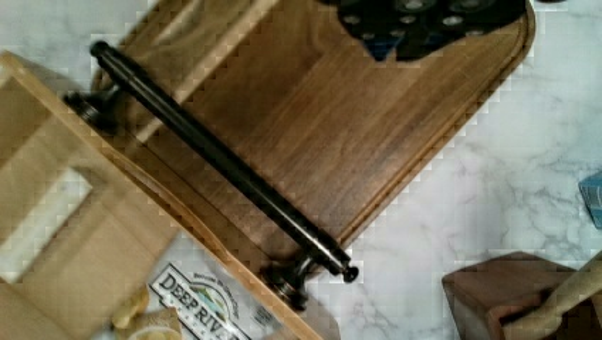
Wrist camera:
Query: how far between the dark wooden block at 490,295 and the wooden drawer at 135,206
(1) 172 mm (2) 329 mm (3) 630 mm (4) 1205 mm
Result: 2
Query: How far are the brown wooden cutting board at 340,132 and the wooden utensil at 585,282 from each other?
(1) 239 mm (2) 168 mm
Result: 1
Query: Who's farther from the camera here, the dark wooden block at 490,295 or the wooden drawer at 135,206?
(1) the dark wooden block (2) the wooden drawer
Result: 2
